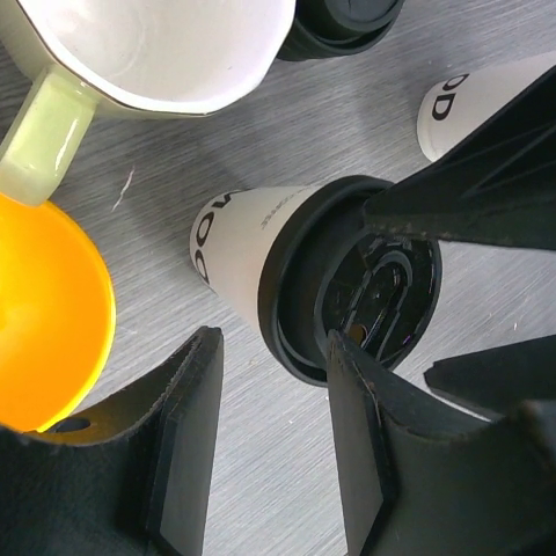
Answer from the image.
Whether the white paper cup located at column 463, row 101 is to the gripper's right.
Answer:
yes
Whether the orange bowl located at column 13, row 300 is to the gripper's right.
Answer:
no
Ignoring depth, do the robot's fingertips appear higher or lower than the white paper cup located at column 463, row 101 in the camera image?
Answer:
The robot's fingertips are lower in the camera image.
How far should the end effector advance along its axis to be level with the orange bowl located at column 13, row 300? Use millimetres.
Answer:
About 39mm, forward only.
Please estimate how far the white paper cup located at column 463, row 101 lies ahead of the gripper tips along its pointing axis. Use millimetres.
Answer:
Around 198mm to go.
